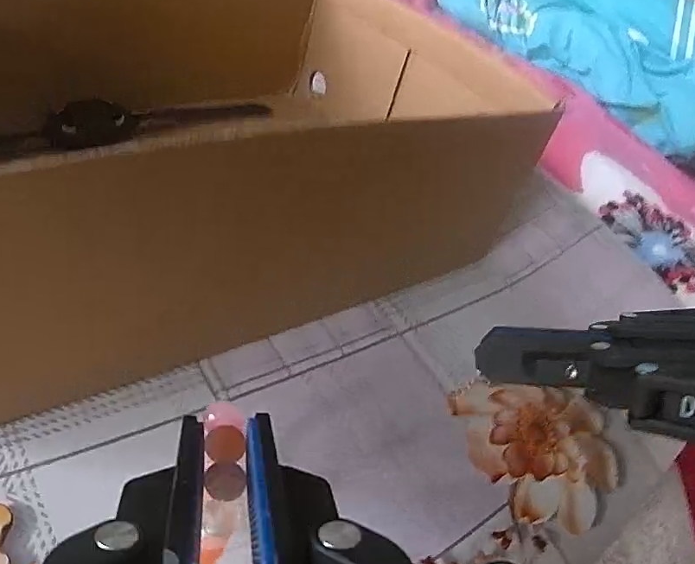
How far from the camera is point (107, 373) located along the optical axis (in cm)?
18.4

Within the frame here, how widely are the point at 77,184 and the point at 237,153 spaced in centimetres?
4.5

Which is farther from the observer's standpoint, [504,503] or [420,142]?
[504,503]

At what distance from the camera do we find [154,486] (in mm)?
90

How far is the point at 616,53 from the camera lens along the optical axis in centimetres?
65.0

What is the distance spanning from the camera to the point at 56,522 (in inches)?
5.97

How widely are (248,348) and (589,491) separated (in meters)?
0.188

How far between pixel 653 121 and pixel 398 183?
63.9cm

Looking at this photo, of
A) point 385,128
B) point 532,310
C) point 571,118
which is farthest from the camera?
point 571,118

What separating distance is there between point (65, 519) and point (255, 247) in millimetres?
119

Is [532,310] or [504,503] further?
[532,310]

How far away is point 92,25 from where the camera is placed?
28.1cm

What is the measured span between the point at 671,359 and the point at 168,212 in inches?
6.42

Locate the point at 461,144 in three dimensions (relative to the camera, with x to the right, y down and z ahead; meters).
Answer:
(0.049, -0.057, 0.215)

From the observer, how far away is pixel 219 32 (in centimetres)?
34.6

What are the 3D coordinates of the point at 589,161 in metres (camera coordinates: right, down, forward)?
(0.235, -0.112, 0.460)

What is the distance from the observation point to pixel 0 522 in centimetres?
14.2

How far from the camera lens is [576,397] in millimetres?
282

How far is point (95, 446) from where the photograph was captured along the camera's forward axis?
177mm

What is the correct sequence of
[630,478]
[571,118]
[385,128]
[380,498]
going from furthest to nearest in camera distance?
[571,118]
[630,478]
[380,498]
[385,128]

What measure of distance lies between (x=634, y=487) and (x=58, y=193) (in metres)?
0.301

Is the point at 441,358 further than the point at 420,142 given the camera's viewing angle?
Yes

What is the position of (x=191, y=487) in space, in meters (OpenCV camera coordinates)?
(-0.027, 0.038, 0.089)
